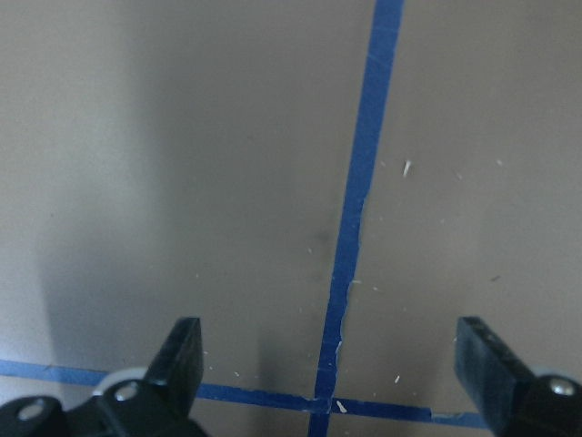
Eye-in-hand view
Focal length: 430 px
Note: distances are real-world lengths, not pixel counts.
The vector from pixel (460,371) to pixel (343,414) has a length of 10 cm.
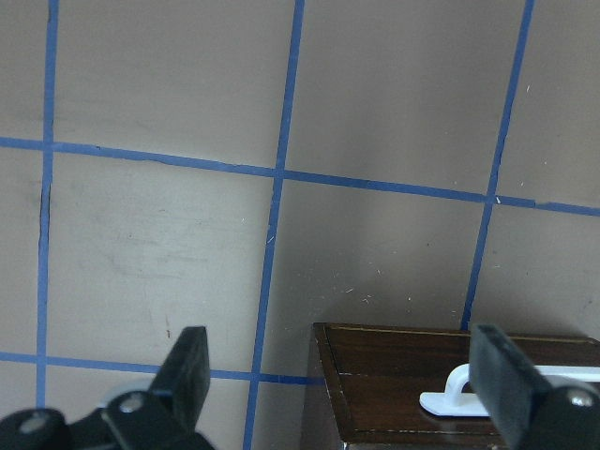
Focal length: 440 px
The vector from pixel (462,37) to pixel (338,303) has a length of 32 cm.
